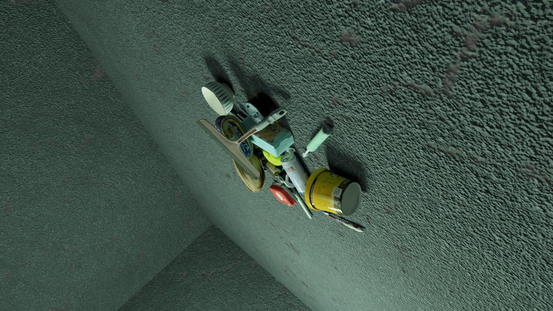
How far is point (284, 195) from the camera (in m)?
1.450
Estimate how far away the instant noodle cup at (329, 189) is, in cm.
106.7
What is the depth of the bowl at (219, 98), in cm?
127.6
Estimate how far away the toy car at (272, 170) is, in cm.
141.9
